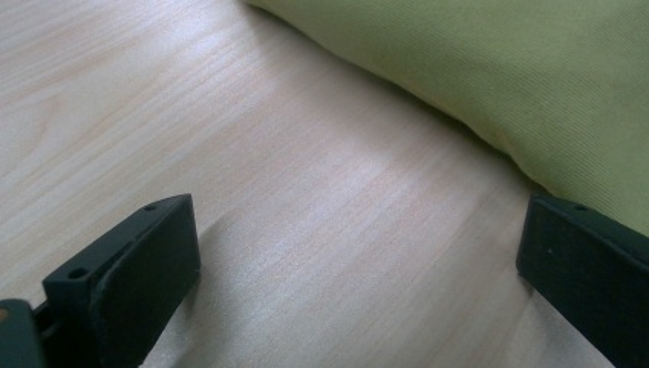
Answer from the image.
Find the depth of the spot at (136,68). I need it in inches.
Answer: 5.1
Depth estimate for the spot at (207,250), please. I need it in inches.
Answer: 3.9
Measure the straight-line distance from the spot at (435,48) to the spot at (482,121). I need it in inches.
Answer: 1.1
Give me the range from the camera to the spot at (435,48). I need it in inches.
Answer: 4.0
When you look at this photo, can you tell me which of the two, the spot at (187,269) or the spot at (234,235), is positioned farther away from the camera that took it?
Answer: spot at (234,235)
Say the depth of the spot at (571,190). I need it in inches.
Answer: 3.6
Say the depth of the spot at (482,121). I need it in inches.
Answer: 4.2
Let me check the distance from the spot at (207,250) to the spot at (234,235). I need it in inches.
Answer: 0.4
